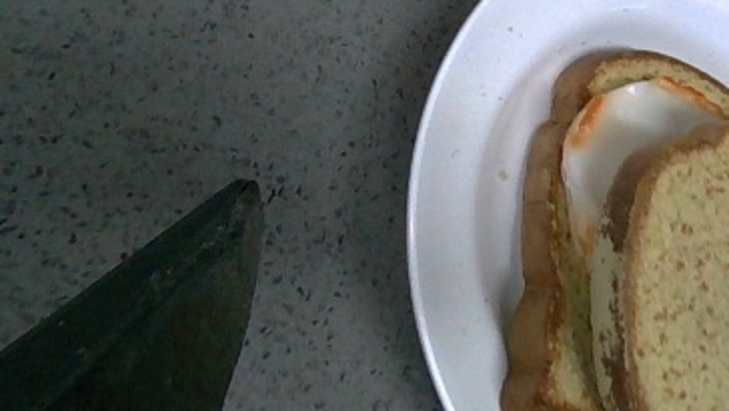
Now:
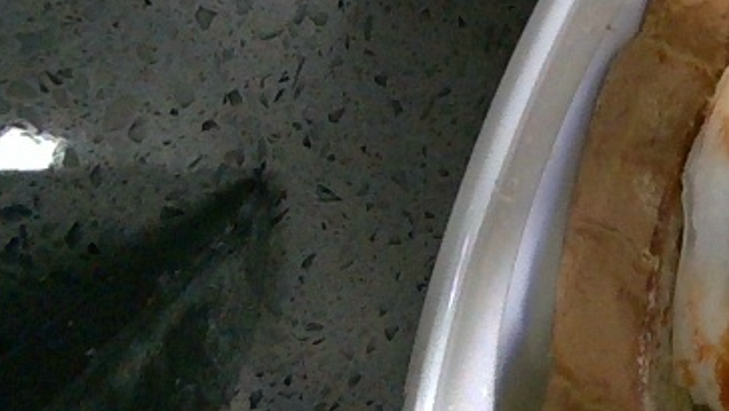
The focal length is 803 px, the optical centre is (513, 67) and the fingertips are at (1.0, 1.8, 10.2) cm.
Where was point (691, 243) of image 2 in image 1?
[570, 195]
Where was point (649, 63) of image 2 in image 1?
[547, 126]
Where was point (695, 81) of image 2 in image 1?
[562, 127]
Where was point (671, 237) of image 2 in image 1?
[561, 194]
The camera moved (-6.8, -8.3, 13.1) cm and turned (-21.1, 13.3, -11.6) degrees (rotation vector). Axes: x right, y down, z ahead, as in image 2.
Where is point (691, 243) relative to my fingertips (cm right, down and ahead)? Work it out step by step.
Same point in image 1: (570, 195)
Lens distortion: small
Corrected for the turn = (570, 195) rotated by (21.1, -13.3, 11.6) degrees = (384, -114)
Disparity in y = -114 - 243 = -357 px
Pixels from centre = -114 - 67 = -181 px
Depth = (focal length * move down - pixels from centre * move ahead) / disparity = (803 * (-8.3) - (-181) * 13.1) / (-357) = (-6664.9 - (-2371.1)) / (-357) = -4293.8 / (-357) = 12.0 cm
Right of the camera = (x - centre x) * depth / focal length = (691 - 513) * 12.0 / 803 = 2.7 cm
Down from the camera = (y - centre y) * depth / focal length = (243 - 67) * 12.0 / 803 = 2.6 cm
From the fingertips = (right, down, depth) - fingertips = (2.7, 2.6, 12.0) - (1.0, 1.8, 10.2) = (1.7, 0.8, 1.8) cm
Between the fingers? maybe
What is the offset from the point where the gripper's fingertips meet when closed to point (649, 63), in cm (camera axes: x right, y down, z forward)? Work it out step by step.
Same point in image 1: (547, 126)
Lens distortion: small
Corrected for the turn = (547, 126) rotated by (21.1, -13.3, 11.6) degrees = (373, -192)
Disparity in x = 373 - 649 = -276 px
Pixels from centre = 373 - 513 = -140 px
Depth = (focal length * move right - pixels from centre * move ahead) / disparity = (803 * (-6.8) - (-140) * 13.1) / (-276) = (-5460.4 - (-1834)) / (-276) = -3626.4 / (-276) = 13.1 cm
Right of the camera = (x - centre x) * depth / focal length = (649 - 513) * 13.1 / 803 = 2.2 cm
Down from the camera = (y - centre y) * depth / focal length = (63 - 67) * 13.1 / 803 = -0.1 cm
From the fingertips = (right, down, depth) - fingertips = (2.2, -0.1, 13.1) - (1.0, 1.8, 10.2) = (1.2, -1.9, 2.9) cm
Between the fingers? no
